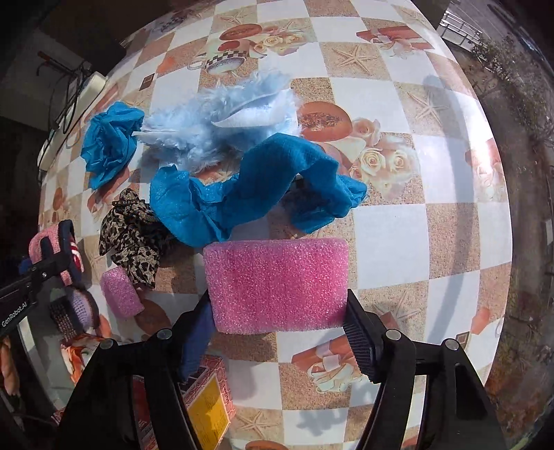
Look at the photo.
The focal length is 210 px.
Question: Work out whether the spot at pixel (356, 389) or the teal stocking near (256, 187) is the more distant one.
Answer: the spot at pixel (356, 389)

Question: Work out whether the yellow-labelled box near (208, 405) or the pink foam block near (277, 284) is the more distant one.
Answer: the yellow-labelled box

Question: Work out whether the spot at pixel (222, 215) or the spot at pixel (300, 134) is the more distant one.
Answer: the spot at pixel (300, 134)

Question: From where this photo was taken, how far away is the spot at pixel (376, 68)?
Answer: 5.9 inches

Question: In this picture, how far from the camera is the spot at pixel (275, 333)?
Answer: 6.4 inches

Question: Under 4 inches from the camera, the spot at pixel (379, 140)? Answer yes or no.
Answer: no

